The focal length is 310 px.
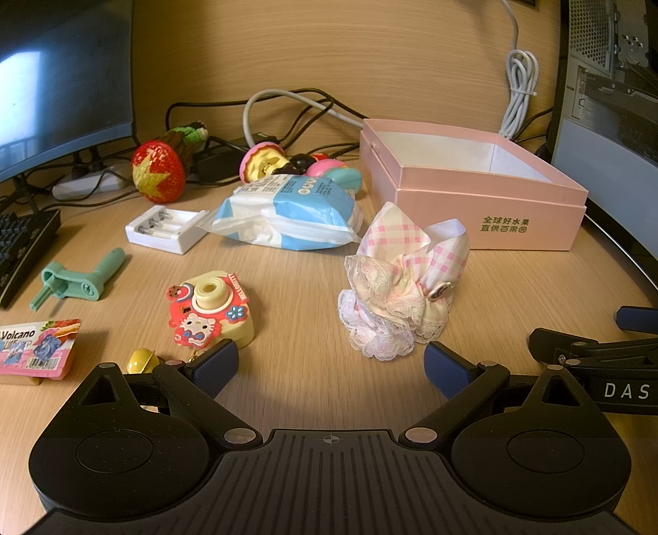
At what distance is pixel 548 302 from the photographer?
7.20 inches

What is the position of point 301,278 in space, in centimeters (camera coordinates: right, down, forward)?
(-1.8, 0.5, 20.5)

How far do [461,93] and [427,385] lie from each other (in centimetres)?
39.5

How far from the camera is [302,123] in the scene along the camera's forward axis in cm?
38.8

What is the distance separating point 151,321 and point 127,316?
21 millimetres

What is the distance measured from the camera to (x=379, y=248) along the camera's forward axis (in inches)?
5.71

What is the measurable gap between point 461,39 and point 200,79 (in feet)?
1.192

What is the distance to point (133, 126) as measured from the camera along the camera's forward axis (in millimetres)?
245

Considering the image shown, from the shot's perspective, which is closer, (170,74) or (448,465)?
(448,465)

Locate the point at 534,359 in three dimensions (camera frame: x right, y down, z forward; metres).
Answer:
(0.121, 0.052, 0.145)

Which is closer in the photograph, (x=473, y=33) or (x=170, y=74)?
(x=473, y=33)

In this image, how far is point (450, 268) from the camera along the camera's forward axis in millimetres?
138

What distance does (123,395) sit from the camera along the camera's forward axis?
65 millimetres

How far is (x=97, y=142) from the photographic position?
0.245m

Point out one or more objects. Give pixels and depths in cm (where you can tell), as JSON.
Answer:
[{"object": "pink checked lace scrunchie", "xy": [401, 288]}, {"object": "keyboard", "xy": [20, 246]}, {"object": "open pink box", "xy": [484, 205], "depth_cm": 21.3}]

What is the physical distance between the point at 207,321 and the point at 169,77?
0.390 meters

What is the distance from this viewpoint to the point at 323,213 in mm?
199

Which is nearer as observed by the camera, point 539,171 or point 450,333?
point 450,333
